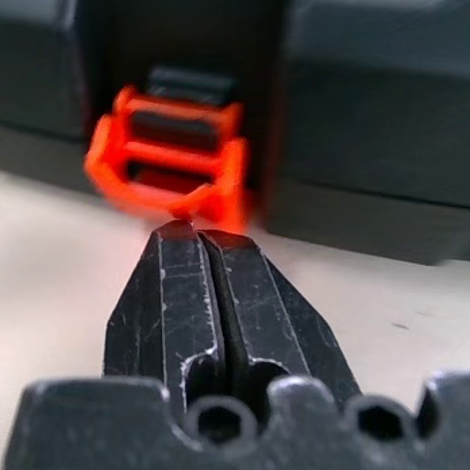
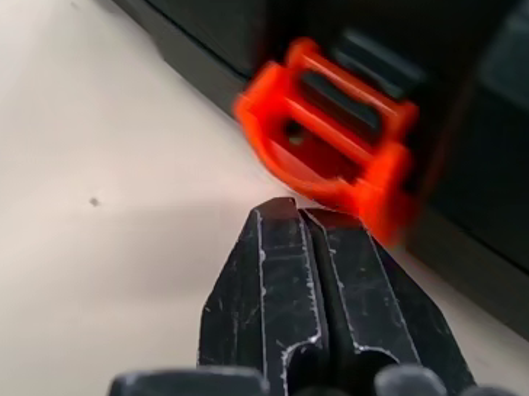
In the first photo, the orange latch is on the left.
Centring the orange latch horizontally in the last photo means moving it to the left.
